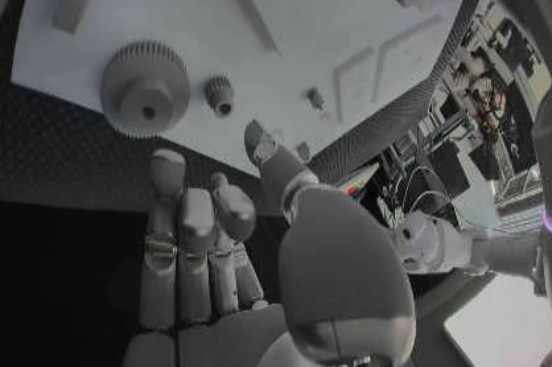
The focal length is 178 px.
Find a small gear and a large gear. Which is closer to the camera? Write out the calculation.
Small gear: pixel (219, 91), depth ≈ 11.4 cm
Large gear: pixel (147, 88), depth ≈ 7.8 cm
Depths: 7.8 < 11.4
Closer: large gear
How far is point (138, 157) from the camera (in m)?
0.143
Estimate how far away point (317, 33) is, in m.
0.111
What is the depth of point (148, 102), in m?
0.085
